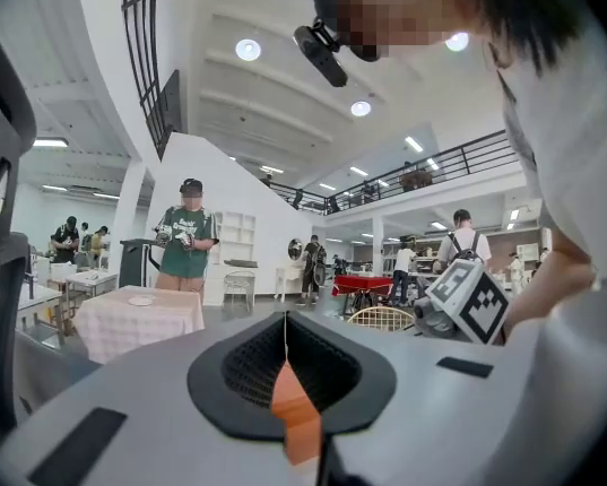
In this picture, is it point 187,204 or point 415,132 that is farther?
point 415,132

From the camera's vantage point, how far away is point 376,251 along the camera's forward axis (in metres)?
4.522

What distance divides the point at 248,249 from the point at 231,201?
1037 mm

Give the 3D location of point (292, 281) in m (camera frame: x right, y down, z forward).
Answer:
(-0.253, 0.903, 3.877)

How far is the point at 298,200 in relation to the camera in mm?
5833

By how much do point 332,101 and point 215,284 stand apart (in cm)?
550.6

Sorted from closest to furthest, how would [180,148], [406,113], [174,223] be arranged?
[174,223] → [180,148] → [406,113]

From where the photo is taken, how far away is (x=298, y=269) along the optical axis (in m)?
3.920

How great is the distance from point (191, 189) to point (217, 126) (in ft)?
16.241

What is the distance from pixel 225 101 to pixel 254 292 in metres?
5.126

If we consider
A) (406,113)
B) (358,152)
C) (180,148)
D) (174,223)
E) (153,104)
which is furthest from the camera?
(358,152)

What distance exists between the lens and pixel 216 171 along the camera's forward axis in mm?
2999

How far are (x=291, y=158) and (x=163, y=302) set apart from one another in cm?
674.0

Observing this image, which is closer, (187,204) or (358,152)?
(187,204)

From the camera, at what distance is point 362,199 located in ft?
16.963

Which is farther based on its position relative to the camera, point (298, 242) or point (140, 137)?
point (298, 242)

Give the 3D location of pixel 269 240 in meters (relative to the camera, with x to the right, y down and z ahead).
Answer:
(-0.746, -0.060, 3.687)

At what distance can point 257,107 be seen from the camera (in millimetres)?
3957

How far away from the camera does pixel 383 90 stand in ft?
11.212

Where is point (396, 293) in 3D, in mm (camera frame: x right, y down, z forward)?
(2155, 1176, 3702)

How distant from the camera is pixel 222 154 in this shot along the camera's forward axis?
10.082 ft

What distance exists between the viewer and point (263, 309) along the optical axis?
2.891 metres

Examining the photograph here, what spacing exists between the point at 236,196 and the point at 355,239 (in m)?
4.832
